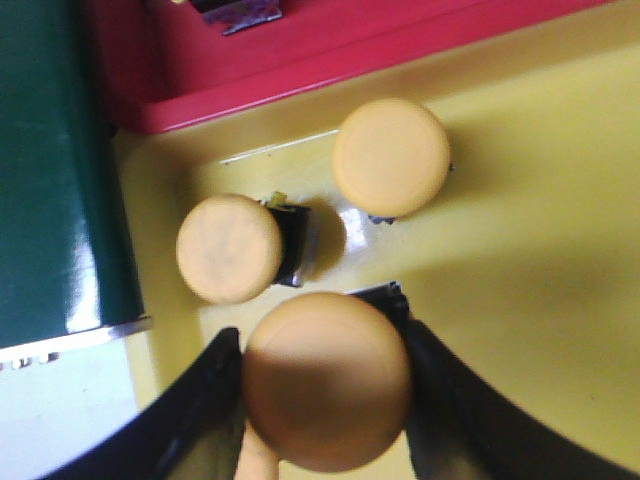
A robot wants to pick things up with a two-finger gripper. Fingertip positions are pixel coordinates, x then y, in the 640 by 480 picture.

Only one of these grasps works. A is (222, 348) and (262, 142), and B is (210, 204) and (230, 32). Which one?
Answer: A

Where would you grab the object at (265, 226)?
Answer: [[247, 176], [258, 324]]

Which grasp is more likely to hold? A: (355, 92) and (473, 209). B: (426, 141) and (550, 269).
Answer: A

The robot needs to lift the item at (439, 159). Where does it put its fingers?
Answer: [[321, 200], [471, 131]]

